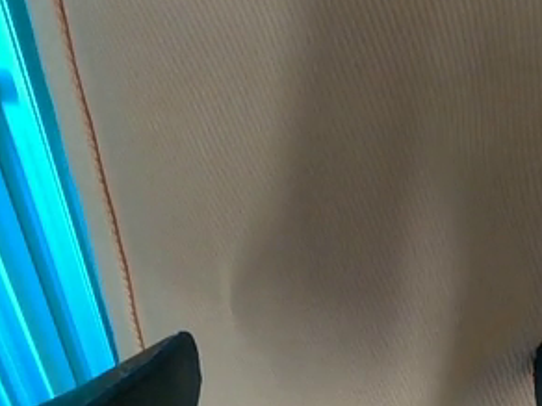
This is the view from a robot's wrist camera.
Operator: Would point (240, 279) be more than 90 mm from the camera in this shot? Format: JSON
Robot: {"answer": true}
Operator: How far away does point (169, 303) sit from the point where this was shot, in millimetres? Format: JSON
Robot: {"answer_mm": 175}
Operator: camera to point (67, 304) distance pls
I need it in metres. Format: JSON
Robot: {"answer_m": 0.20}
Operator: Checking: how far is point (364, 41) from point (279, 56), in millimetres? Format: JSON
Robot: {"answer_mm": 16}
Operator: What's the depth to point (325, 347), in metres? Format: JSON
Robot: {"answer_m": 0.16}
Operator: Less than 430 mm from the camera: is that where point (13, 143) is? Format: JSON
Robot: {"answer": true}
